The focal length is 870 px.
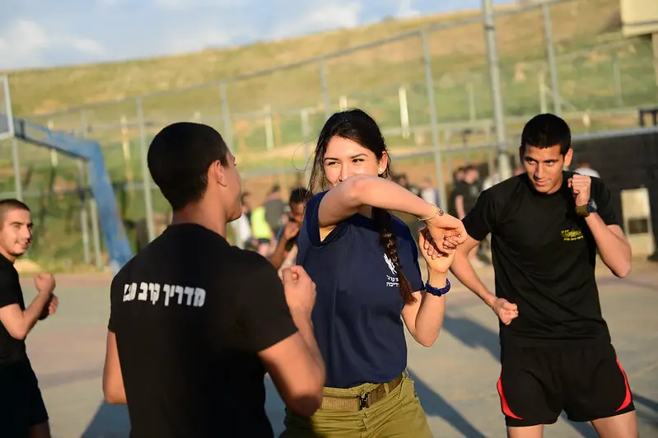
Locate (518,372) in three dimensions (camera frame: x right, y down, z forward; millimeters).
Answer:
(931, 755, 4277)

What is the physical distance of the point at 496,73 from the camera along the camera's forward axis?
14.0 m

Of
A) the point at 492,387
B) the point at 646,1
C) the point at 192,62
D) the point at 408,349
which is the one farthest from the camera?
the point at 192,62

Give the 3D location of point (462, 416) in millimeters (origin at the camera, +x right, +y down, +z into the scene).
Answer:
(980, 1448, 6391)

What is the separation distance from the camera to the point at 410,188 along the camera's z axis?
1739 cm

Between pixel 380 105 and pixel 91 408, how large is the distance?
38.2 metres

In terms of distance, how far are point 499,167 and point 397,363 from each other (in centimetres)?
1142

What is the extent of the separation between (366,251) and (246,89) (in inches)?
2339

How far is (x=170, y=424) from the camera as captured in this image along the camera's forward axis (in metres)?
2.29

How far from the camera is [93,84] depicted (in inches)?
2613

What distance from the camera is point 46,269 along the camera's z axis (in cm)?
2092

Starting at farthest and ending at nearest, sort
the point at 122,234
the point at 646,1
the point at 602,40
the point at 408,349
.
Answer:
the point at 602,40, the point at 122,234, the point at 646,1, the point at 408,349

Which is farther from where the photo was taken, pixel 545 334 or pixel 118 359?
pixel 545 334

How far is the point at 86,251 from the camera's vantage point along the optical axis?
20.9 m

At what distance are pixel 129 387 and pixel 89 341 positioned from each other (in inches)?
359

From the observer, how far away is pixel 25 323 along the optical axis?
4.45 meters

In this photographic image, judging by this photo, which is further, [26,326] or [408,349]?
[408,349]

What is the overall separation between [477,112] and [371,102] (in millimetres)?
7183

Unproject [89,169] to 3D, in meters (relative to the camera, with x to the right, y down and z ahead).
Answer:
(-5.33, -1.11, 19.34)

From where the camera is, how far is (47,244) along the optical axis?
22953 mm

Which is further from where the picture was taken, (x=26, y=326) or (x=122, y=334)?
(x=26, y=326)

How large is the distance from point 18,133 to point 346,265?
16377 millimetres

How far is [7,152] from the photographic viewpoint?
1577 inches
